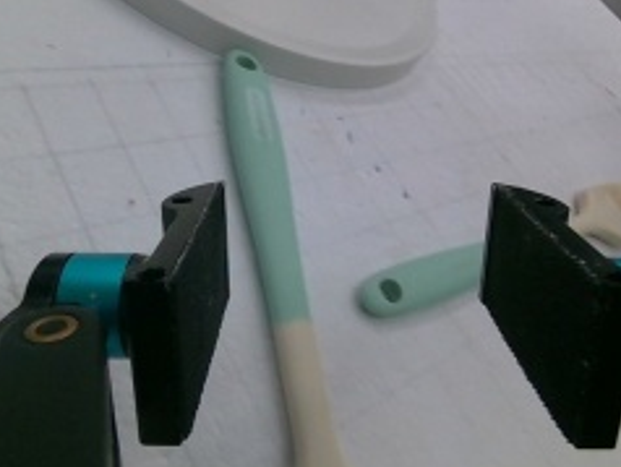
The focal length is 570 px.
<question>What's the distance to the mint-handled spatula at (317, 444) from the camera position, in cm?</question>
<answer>13.5 cm</answer>
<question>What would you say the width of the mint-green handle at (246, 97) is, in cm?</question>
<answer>1.5 cm</answer>
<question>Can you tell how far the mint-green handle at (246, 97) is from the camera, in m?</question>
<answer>0.188 m</answer>
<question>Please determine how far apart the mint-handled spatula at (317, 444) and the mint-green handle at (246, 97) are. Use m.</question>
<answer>0.109 m</answer>
